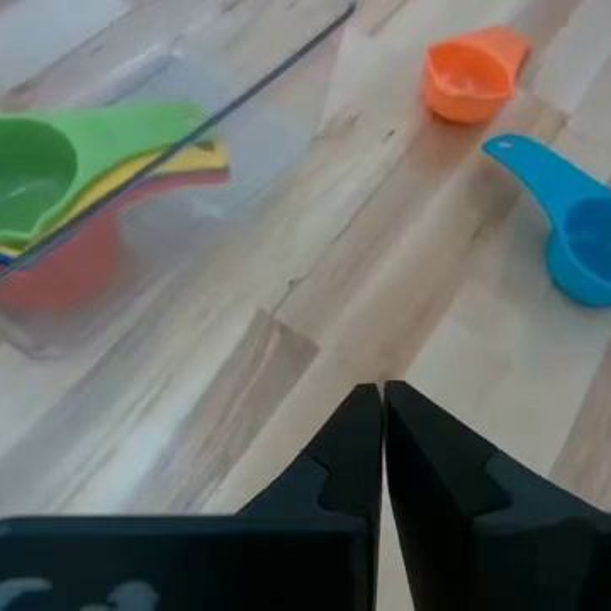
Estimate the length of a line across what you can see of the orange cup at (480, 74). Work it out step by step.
Actual span ≈ 6.1 cm
Opposite edges: (427, 57), (514, 85)
Apparent span = √((514 - 427)² + (85 - 57)²) = 91 px
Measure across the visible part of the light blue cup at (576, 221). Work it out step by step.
Actual span ≈ 5.8 cm
Opposite edges: (548, 270), (599, 184)
Apparent span = √((599 - 548)² + (270 - 184)²) = 100 px
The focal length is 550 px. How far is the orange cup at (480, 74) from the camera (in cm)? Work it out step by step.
Distance from the camera = focal length · actual span / apparent span = 550 · 6.1 / 91 = 36.9 cm
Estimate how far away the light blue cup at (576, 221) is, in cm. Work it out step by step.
Distance from the camera = focal length · actual span / apparent span = 550 · 5.8 / 100 = 31.9 cm
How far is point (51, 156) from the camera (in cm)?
26.4
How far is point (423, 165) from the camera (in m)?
0.360
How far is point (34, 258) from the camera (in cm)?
22.9
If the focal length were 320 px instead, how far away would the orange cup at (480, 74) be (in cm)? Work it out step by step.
Distance from the camera = focal length · actual span / apparent span = 320 · 6.1 / 91 = 21.5 cm
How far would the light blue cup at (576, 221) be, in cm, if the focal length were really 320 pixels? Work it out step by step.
Distance from the camera = focal length · actual span / apparent span = 320 · 5.8 / 100 = 18.6 cm
